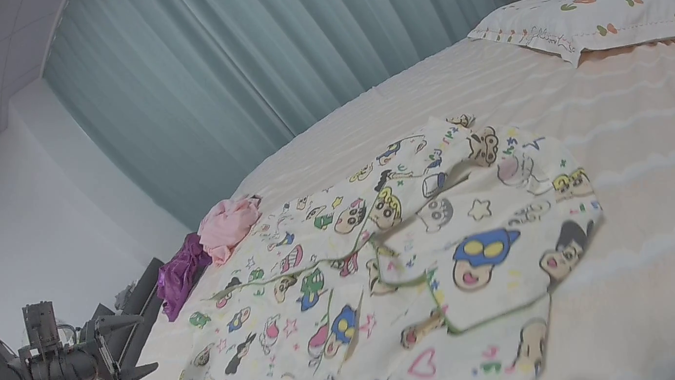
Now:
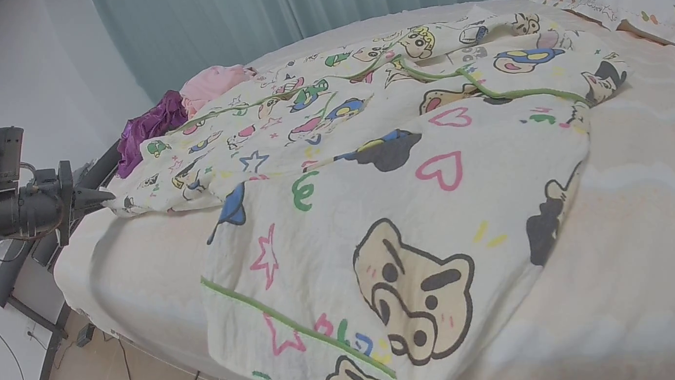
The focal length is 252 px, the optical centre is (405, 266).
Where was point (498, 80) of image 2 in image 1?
[458, 306]
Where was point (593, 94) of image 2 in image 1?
[554, 278]
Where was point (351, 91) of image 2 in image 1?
[344, 289]
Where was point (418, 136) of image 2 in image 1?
out of view
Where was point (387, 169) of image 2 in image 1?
out of view
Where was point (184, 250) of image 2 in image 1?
out of view
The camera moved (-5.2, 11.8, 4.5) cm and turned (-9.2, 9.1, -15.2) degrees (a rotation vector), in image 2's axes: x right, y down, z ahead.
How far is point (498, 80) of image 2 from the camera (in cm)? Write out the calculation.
Same point in image 1: (458, 306)
Lens distortion: too large to triangulate
Depth by eye ≈ 12.8 cm
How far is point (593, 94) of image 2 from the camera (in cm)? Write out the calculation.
Same point in image 1: (554, 278)
Lens distortion: too large to triangulate
Depth by eye ≈ 12.2 cm
